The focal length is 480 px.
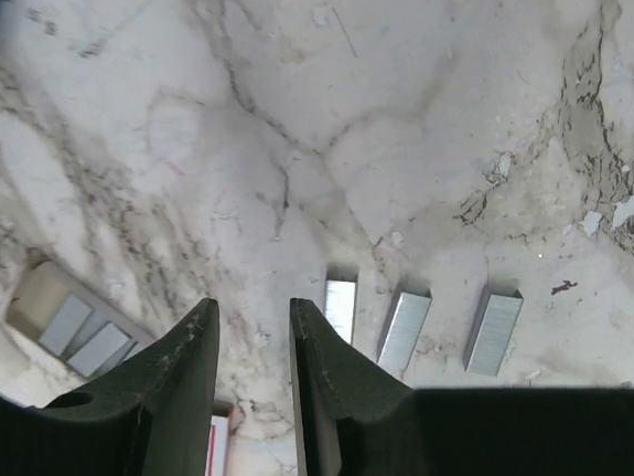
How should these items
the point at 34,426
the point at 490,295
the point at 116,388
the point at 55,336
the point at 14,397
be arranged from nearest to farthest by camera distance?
1. the point at 34,426
2. the point at 116,388
3. the point at 490,295
4. the point at 55,336
5. the point at 14,397

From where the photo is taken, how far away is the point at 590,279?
184mm

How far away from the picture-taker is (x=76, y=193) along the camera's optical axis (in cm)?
19.1

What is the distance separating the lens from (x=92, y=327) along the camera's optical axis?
0.675 feet

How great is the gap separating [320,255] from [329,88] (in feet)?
0.21

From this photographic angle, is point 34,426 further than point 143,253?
No

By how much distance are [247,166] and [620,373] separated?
16.9cm

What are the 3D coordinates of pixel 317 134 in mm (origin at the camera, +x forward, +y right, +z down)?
(173, 0, -37)

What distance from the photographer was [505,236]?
181mm

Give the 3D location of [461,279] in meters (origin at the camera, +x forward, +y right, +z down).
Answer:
(0.189, 0.055, 0.016)

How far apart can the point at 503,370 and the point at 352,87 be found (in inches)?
5.11

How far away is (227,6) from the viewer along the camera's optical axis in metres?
0.16

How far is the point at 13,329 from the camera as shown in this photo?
8.76 inches

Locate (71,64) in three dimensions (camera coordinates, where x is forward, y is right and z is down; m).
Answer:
(0.171, -0.091, -0.064)

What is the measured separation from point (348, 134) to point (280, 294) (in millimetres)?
71

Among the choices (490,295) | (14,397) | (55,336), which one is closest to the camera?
(490,295)

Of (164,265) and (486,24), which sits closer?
(486,24)

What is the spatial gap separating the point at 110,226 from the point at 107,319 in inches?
1.66

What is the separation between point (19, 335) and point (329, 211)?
16.7 cm

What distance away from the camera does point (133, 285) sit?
20.5 centimetres

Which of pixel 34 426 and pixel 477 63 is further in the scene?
pixel 477 63

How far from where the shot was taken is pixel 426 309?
0.608ft

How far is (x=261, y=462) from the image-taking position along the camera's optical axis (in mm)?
236
